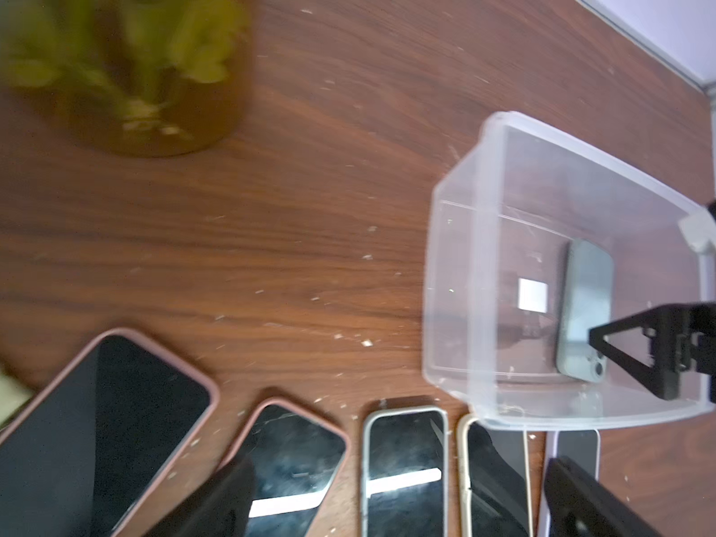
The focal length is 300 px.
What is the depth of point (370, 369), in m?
0.251
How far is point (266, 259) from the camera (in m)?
0.223
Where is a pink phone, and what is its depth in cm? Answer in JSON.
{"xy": [298, 448], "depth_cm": 22.0}
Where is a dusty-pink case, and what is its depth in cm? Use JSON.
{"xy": [128, 332], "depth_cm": 18.5}
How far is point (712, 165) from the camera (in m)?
0.564
